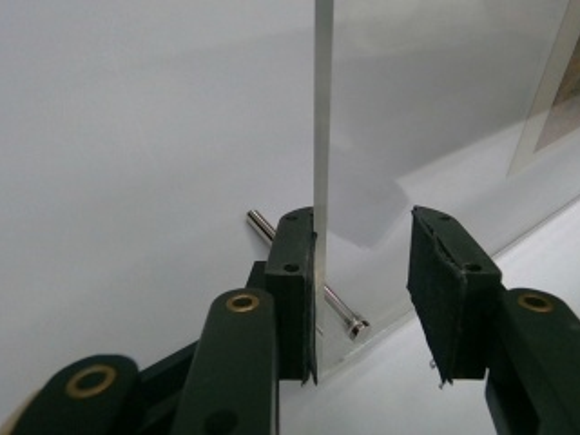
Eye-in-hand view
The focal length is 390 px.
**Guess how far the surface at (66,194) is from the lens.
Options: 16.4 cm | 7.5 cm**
16.4 cm

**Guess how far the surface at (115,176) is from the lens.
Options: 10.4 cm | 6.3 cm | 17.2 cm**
17.2 cm

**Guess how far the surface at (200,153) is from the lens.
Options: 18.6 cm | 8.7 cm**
18.6 cm

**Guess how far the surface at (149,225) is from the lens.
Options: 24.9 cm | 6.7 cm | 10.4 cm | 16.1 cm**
16.1 cm

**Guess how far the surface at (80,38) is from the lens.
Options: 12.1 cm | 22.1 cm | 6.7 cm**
22.1 cm

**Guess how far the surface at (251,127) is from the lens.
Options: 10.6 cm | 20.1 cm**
20.1 cm

